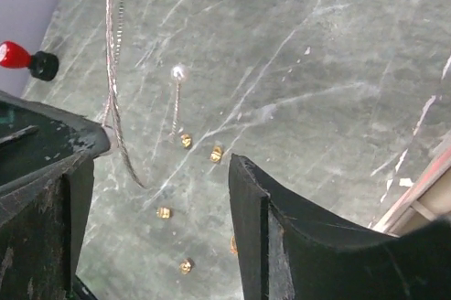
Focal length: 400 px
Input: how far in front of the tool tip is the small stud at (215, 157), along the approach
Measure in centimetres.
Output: 13 cm.
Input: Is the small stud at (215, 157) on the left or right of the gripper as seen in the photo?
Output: Right.
